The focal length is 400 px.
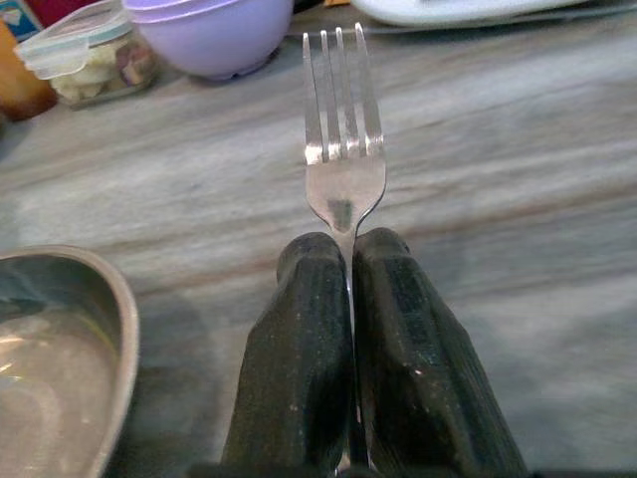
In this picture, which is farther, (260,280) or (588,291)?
(260,280)

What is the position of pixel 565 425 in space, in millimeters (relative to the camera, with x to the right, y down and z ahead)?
(63, 50, 105)

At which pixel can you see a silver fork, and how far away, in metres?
[342, 149], 0.123 metres

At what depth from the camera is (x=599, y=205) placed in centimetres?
15.5

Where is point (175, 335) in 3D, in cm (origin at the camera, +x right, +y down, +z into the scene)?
(-5.4, 3.9, 15.3)

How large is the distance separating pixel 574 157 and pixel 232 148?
184 mm

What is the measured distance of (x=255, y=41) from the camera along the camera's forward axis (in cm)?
31.8

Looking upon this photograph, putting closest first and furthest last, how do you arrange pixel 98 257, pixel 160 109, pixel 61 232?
pixel 98 257 < pixel 61 232 < pixel 160 109

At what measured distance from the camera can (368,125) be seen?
0.422 ft

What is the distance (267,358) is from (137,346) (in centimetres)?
7.5

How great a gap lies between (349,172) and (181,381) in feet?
0.294

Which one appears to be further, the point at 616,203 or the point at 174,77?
the point at 174,77

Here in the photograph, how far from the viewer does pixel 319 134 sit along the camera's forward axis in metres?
0.127

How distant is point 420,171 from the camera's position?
0.640ft

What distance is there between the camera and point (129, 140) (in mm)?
300

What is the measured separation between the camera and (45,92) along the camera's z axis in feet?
1.311

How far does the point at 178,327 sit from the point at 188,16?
0.235m

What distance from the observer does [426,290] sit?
2.81 inches
